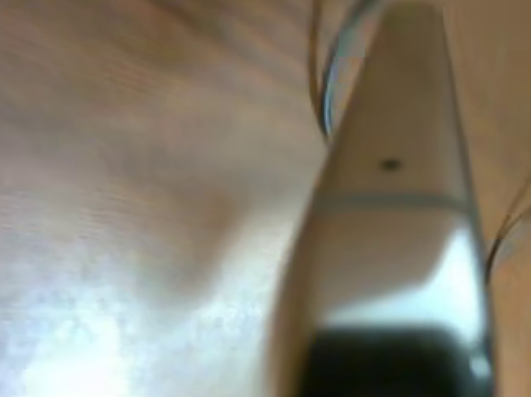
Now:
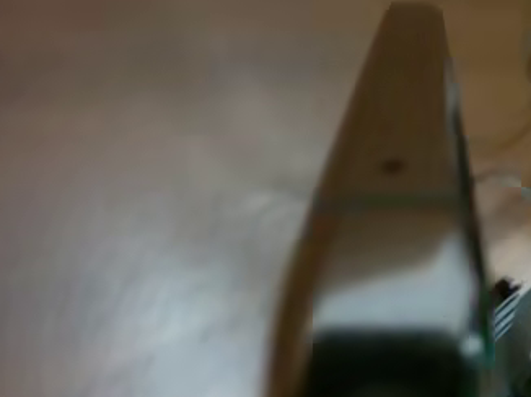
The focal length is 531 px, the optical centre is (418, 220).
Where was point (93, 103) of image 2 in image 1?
[174, 191]
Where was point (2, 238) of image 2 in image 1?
[43, 276]
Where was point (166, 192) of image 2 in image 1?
[192, 279]
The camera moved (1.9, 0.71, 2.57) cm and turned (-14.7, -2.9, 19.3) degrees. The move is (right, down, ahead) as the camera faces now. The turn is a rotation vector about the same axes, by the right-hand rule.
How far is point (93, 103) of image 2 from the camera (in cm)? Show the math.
Same point in image 1: (174, 191)
Lens distortion: small
Without the rotation = (174, 191) rotated by (14.7, 2.9, -19.3) degrees = (181, 135)
Shift in x = 181 - 93 = 88 px
Pixels from centre = 181 - 418 = -237 px
Depth = (focal length * move right - pixels from centre * move ahead) / shift = (531 * 1.9 - (-237) * 2.57) / 88 = (1008.9 - (-609.09)) / 88 = 1617.99 / 88 = 18.4 cm
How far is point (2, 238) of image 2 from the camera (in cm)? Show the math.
Same point in image 1: (43, 276)
Lens distortion: too large to triangulate
Estimated depth ≈ 17.4 cm
